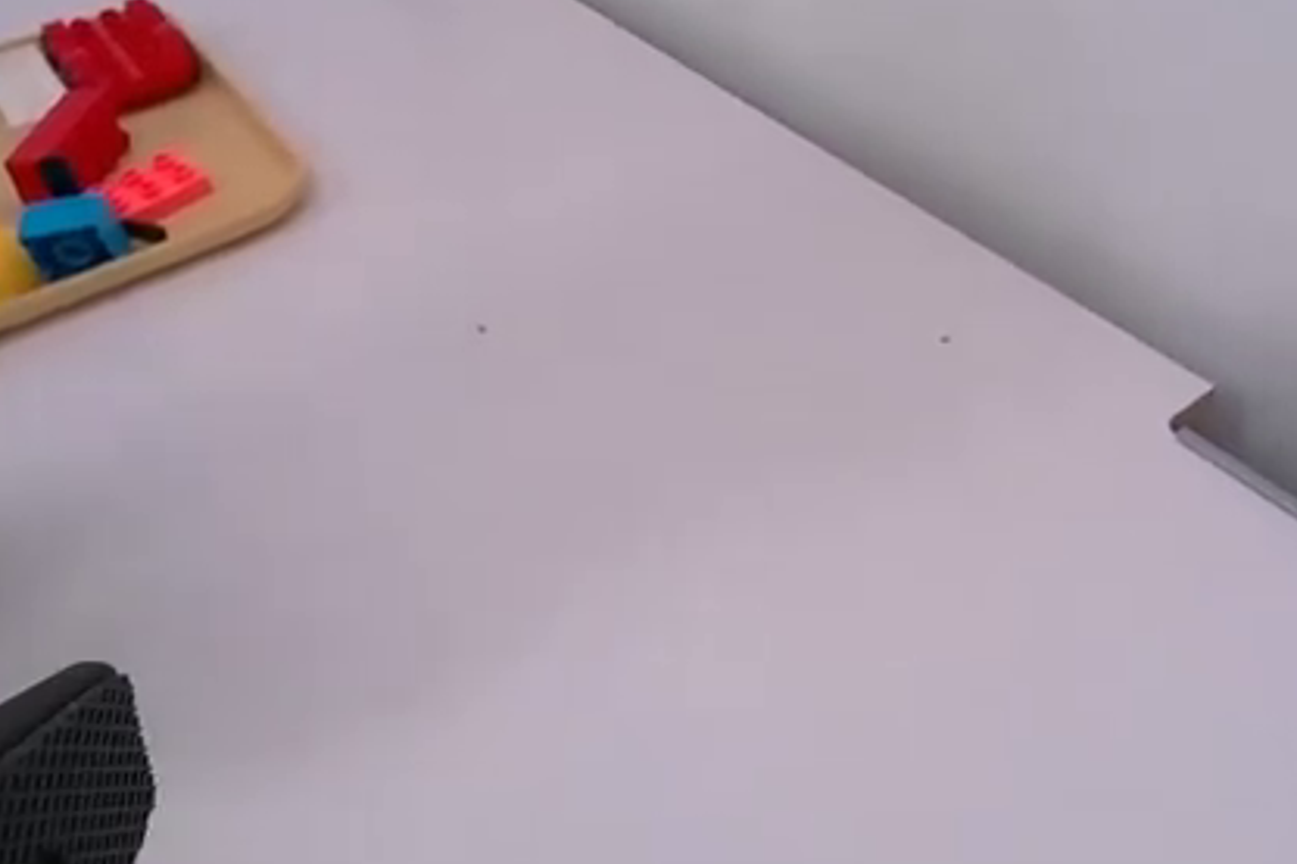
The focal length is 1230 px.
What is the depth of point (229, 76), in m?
0.62
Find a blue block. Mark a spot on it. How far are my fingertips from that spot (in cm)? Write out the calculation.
Where the fingertips would meet: pixel (726, 724), depth ~ 9.5 cm
Blue block: pixel (73, 232), depth ~ 48.3 cm
Forward = object depth - fingertip depth = 48.3 - 9.5 = 38.8 cm
Right of the fingertips ~ -25.7 cm
Down from the fingertips ~ -5.2 cm
Total distance = sqrt(forward**2 + right**2 + down**2) = sqrt(38.8**2 + (-25.7)**2 + (-5.2)**2) = 46.8 cm
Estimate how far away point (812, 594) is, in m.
0.36
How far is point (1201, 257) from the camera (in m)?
0.43
